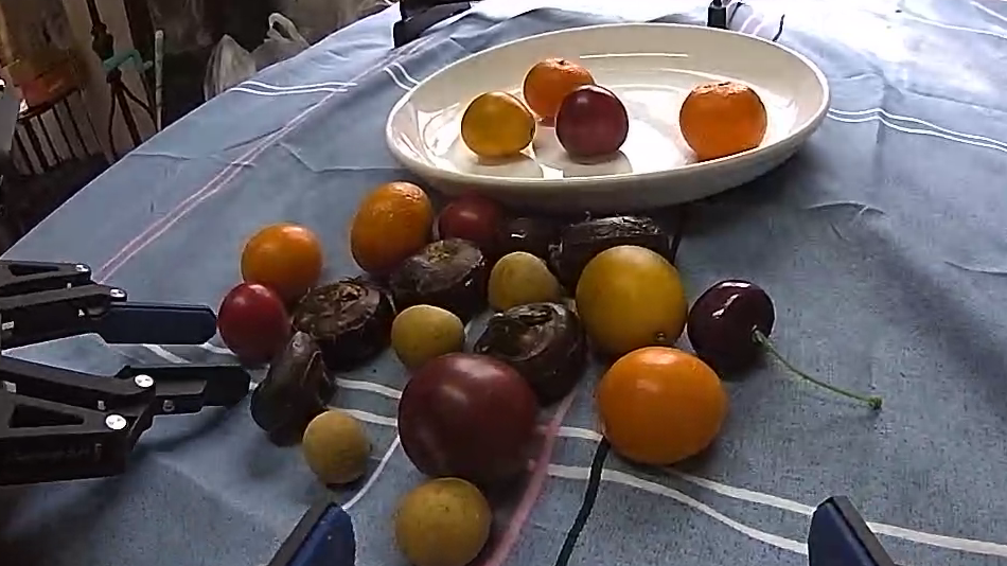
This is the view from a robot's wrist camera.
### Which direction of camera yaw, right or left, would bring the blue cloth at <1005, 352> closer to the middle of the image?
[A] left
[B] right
[B]

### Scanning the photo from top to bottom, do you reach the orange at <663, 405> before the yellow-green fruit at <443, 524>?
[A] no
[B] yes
[B]

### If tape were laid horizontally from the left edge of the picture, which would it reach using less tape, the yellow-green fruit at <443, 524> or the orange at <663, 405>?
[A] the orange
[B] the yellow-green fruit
[B]

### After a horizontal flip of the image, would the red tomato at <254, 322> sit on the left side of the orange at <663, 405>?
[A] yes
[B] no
[B]

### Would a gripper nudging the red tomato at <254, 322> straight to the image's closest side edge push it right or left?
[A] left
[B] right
[A]

